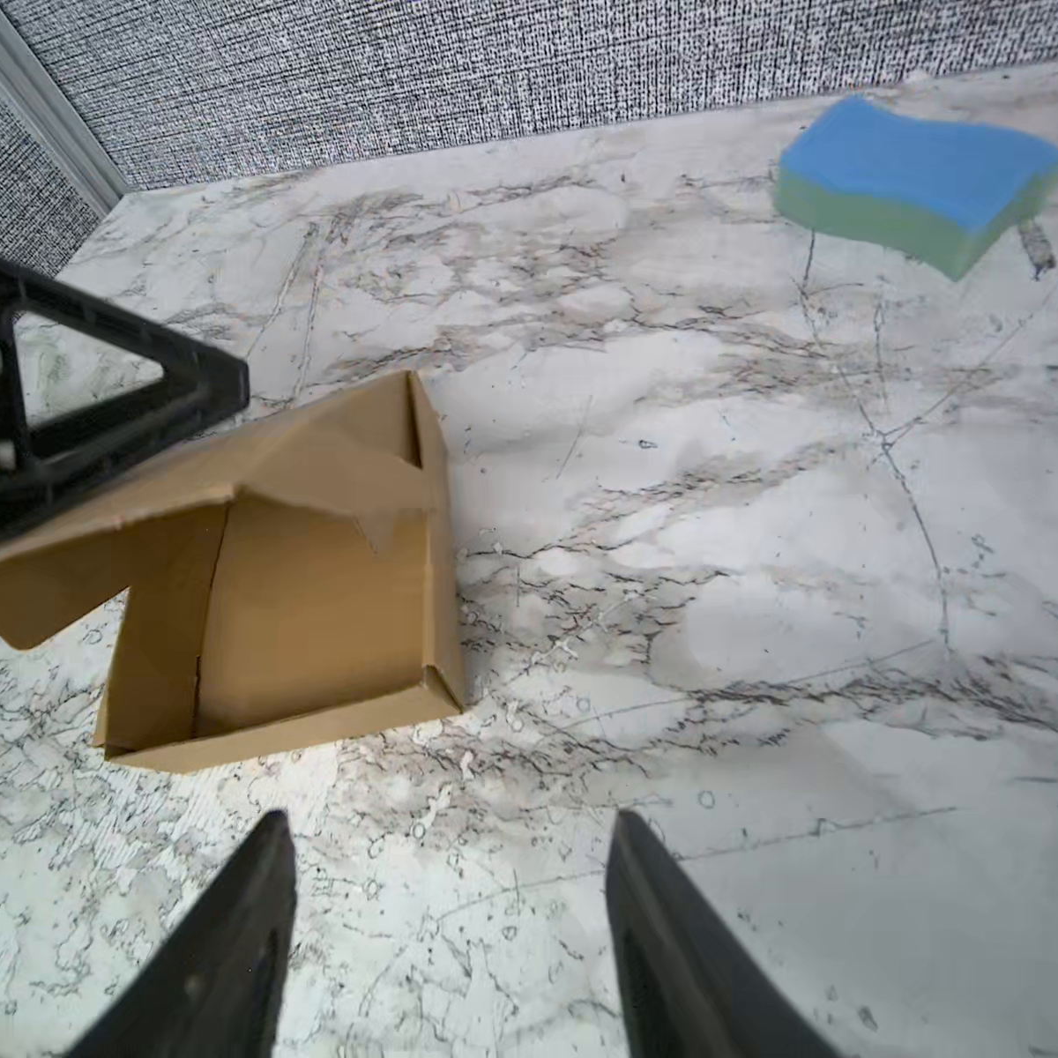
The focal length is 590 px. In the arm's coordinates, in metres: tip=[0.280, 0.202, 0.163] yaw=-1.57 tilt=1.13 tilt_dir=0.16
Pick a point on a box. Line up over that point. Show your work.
Box: pixel (245, 600)
Where the gripper would land: (584, 913)
Gap right in the image ≈ -0.161 m
Gap up in the image ≈ 0.138 m
Image right, in the arm's axes = (cos(yaw), sin(yaw)) = (cos(-1.57), sin(-1.57)) = (0.001, -1.000)
Image up, in the arm's axes = (-sin(yaw), cos(yaw)) = (1.000, 0.001)
Move = gap right · image right + gap up · image up = -0.161 · (0.001, -1.000) + 0.138 · (1.000, 0.001) = (0.138, 0.161) m
Goal = tip + move = (0.280, 0.202) + (0.138, 0.161) = (0.418, 0.363) m
Distance to move = √(0.138² + 0.161²) = 0.212 m
Lined up before moving (within 0.02 m)? 0.212 ≥ 0.02, so no
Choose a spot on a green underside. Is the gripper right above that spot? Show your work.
Green underside: pixel (868, 218)
Where the gripper would land: (584, 913)
Gap right in the image ≈ 0.192 m
Gap up in the image ≈ 0.280 m
Image right, in the arm's axes = (cos(yaw), sin(yaw)) = (cos(-1.57), sin(-1.57)) = (0.001, -1.000)
Image up, in the arm's axes = (-sin(yaw), cos(yaw)) = (1.000, 0.001)
Move = gap right · image right + gap up · image up = 0.192 · (0.001, -1.000) + 0.280 · (1.000, 0.001) = (0.280, -0.192) m
Goal = tip + move = (0.280, 0.202) + (0.280, -0.192) = (0.560, 0.010) m
Distance to move = √(0.280² + (-0.192)²) = 0.340 m
Lined up (within 0.02 m)? 0.340 ≥ 0.02, so no
